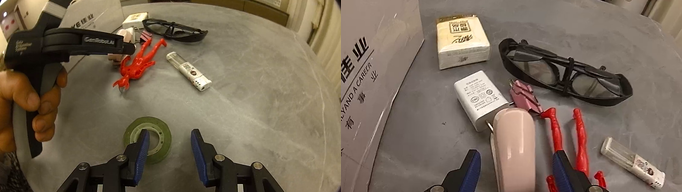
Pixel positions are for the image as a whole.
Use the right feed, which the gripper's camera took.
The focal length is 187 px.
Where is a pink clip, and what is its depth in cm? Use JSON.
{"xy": [524, 97], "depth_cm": 16.1}
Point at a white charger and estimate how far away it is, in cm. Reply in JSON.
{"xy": [478, 97], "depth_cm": 14.4}
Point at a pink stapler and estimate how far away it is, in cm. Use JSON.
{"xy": [514, 143], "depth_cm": 10.9}
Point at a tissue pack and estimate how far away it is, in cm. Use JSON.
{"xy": [461, 42], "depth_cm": 17.5}
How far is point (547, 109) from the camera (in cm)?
17.5
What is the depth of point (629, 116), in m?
0.186
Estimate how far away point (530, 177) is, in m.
0.106
